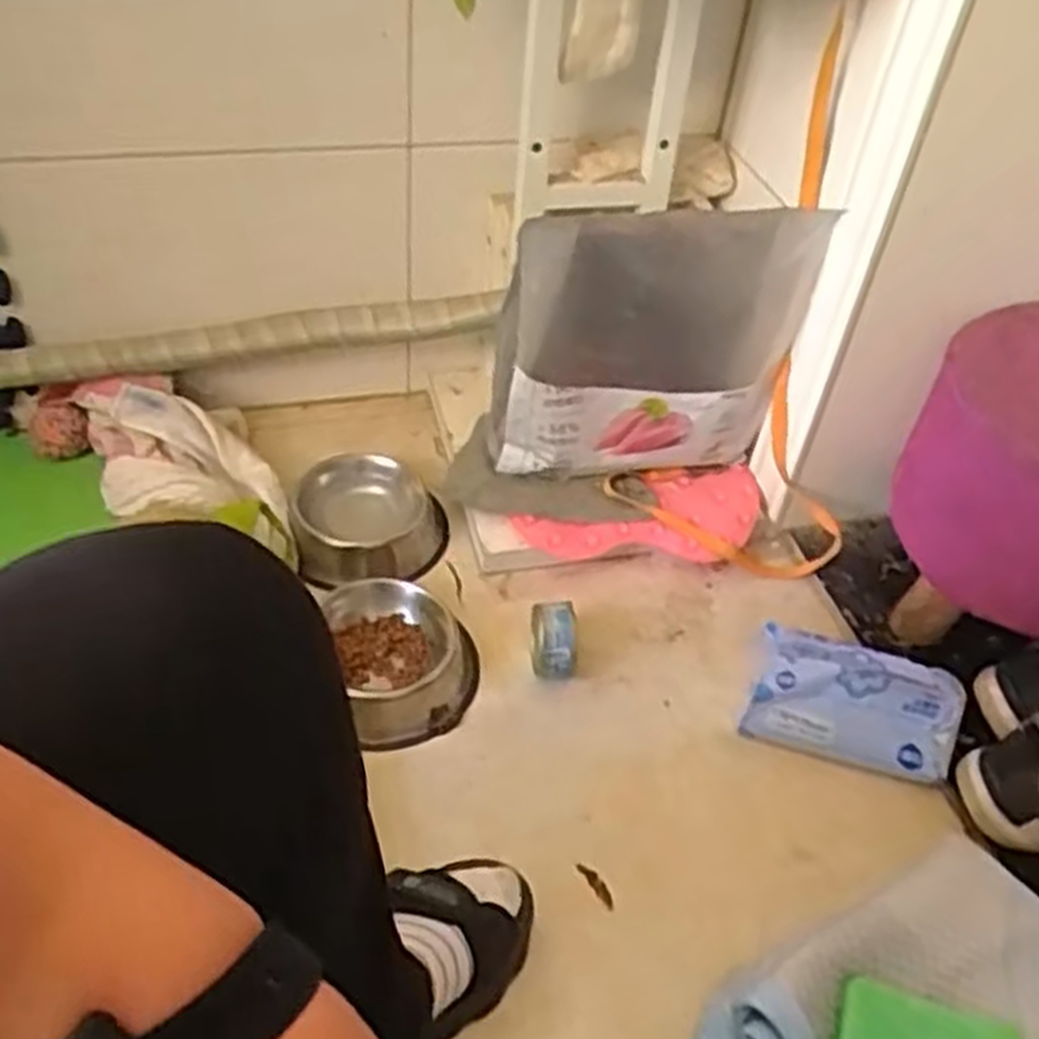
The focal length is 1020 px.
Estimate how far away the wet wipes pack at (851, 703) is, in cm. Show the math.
Edge pixels: (755, 678), (959, 733)
Actual size parallel to the image plane ≈ 18.3 cm
Size in the image = sqrt((959 - 755)^2 + (733 - 678)^2) = 211 px
Depth = focal length * actual size / size in the image = 1020 * 18.3 / 211 = 88.5 cm
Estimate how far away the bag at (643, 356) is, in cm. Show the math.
Edge pixels: (498, 323), (803, 323)
Actual size parallel to the image plane ≈ 29.1 cm
Size in the image = 803 - 498 = 305 px
Depth = focal length * actual size / size in the image = 1020 * 29.1 / 305 = 97.3 cm
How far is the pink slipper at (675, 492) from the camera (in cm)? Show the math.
Edge pixels: (514, 528), (761, 504)
Actual size parallel to the image plane ≈ 25.6 cm
Size in the image = sqrt((761 - 514)^2 + (528 - 504)^2) = 248 px
Depth = focal length * actual size / size in the image = 1020 * 25.6 / 248 = 105.3 cm
